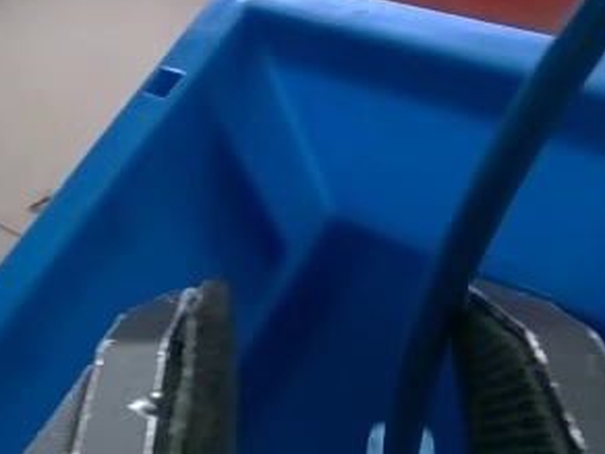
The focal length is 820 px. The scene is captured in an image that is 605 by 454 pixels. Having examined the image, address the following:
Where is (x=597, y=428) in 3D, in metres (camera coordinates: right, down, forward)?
(0.024, 0.016, 0.067)

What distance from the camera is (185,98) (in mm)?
176

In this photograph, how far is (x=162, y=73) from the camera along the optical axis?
0.180 m

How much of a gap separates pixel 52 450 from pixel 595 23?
0.057 meters

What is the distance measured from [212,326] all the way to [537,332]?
0.031 m

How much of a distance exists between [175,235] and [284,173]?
3.8 centimetres

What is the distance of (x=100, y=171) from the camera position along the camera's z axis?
0.552ft

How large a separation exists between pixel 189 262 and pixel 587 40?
0.134 m

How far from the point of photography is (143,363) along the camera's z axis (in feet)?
0.239

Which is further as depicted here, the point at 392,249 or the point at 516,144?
the point at 392,249

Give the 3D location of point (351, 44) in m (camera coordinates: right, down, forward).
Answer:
(0.010, -0.038, 0.172)

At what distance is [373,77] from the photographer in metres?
0.176

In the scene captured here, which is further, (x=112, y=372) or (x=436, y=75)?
(x=436, y=75)

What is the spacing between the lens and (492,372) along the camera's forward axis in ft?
0.267

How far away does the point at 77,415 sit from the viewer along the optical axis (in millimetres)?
68

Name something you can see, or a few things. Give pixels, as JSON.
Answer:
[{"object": "blue cable", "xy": [564, 75]}]

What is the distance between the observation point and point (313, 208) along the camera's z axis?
224 mm

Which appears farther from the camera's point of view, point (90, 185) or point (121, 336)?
point (90, 185)
